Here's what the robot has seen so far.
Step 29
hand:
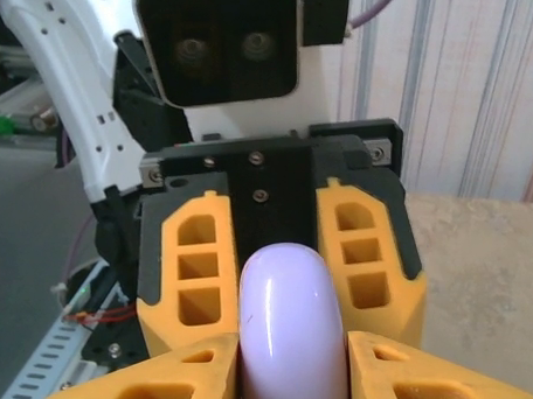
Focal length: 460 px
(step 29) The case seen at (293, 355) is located 1.6 cm from the end effector's fingertips.
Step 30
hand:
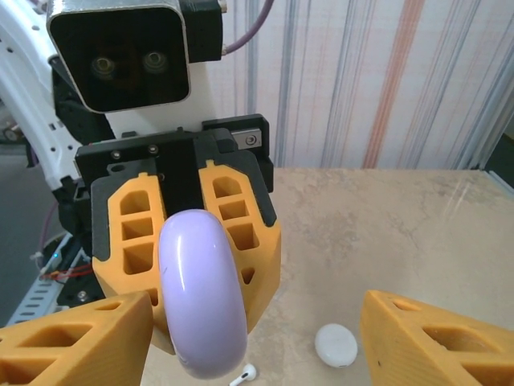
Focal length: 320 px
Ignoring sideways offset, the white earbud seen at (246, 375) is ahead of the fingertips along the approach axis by 15.2 cm.
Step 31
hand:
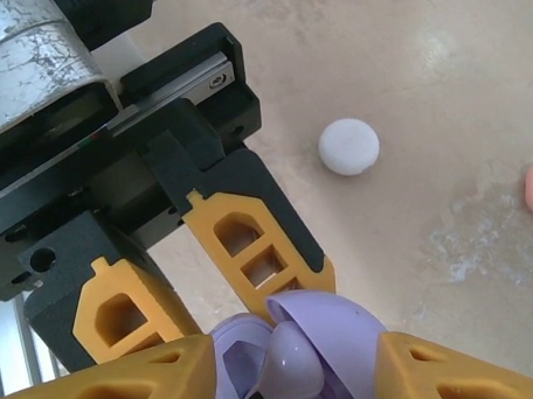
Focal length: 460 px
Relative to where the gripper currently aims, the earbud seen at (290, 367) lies 0.1 cm to the left and 0.6 cm down.
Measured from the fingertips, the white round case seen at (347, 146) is 29.3 cm away.
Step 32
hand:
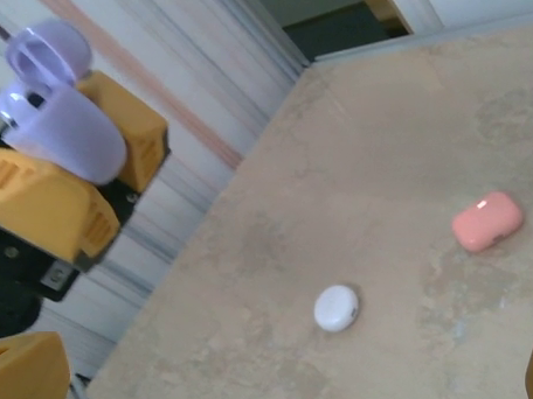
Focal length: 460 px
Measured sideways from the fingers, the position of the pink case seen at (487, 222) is 17.1 cm to the right.
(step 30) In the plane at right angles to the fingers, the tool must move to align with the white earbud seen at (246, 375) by 1.3 cm to the left and 26.8 cm down.
